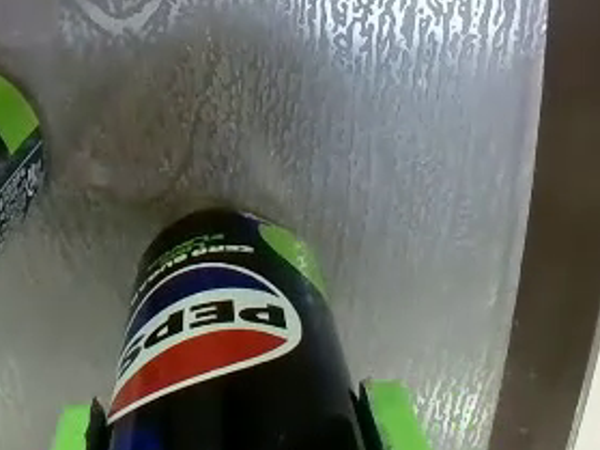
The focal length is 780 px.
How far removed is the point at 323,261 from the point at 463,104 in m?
0.060

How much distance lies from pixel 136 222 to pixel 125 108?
0.033m

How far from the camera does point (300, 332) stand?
0.143 metres

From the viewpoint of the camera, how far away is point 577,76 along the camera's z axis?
0.207 metres

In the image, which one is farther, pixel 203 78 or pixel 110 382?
pixel 110 382

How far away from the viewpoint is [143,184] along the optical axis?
0.210 metres

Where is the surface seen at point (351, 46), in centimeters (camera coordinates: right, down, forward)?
(1.4, -4.7, 20.2)

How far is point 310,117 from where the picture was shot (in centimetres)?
20.8

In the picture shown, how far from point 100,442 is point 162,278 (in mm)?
50

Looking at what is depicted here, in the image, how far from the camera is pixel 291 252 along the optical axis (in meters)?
0.188

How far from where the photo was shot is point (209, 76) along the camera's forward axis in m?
0.201

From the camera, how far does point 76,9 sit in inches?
7.48

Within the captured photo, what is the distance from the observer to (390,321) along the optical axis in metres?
0.234

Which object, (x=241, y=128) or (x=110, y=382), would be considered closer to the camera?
(x=241, y=128)

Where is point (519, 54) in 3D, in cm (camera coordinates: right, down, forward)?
(6.2, -4.6, 20.8)

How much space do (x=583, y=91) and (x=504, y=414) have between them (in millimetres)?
110

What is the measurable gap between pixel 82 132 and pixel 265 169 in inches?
1.99

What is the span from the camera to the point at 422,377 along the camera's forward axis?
24.3 cm

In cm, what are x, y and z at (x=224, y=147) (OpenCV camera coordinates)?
(-2.0, -2.1, 20.8)

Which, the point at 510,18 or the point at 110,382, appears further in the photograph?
the point at 110,382
